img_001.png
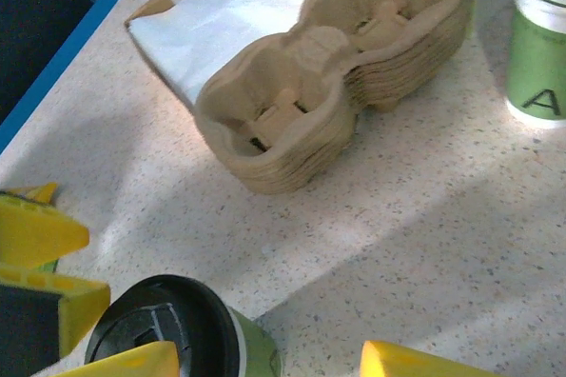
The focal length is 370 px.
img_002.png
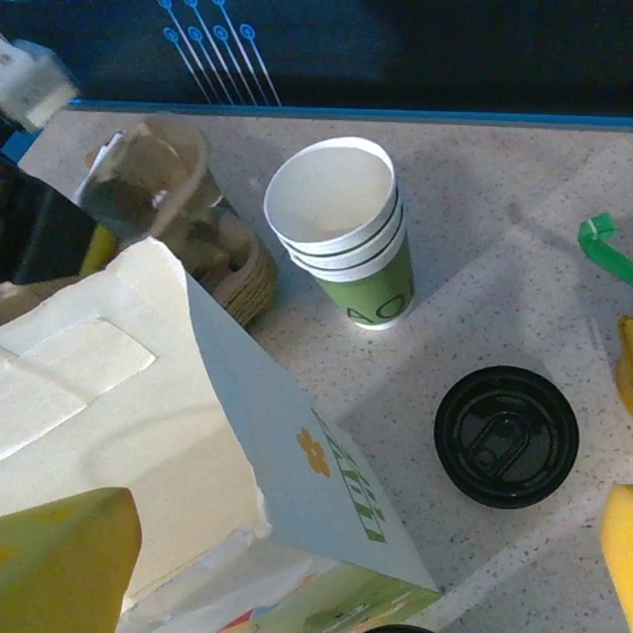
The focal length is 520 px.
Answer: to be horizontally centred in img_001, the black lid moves right.
